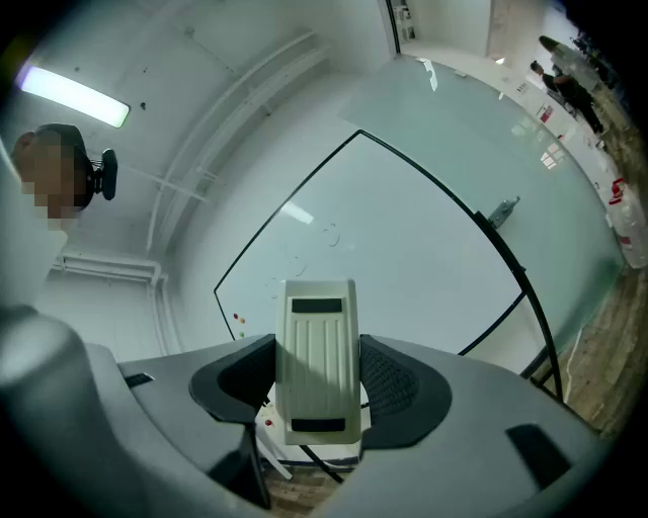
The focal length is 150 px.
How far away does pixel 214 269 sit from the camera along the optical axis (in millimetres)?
1440

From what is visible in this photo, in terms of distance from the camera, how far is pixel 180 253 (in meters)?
1.930

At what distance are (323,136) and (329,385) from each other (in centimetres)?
150.2

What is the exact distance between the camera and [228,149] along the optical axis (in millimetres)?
1588

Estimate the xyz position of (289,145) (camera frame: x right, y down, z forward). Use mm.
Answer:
(-313, -1093, 1237)

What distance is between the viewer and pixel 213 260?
146.7 cm

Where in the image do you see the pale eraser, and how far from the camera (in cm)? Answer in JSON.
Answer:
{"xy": [321, 345], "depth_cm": 9.5}

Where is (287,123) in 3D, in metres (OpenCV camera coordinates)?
(-0.382, -1.487, 1.321)

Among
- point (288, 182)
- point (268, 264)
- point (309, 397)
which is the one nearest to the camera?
point (309, 397)

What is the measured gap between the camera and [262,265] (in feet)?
2.292

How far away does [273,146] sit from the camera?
1328mm

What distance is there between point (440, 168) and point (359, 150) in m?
0.345

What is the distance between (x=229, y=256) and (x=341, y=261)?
4.130 feet

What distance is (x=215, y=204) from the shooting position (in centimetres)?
160.9

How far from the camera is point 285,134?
4.254ft

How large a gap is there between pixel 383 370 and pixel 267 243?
2.319 feet

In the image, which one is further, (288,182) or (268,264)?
(288,182)

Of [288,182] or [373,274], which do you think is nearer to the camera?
[373,274]
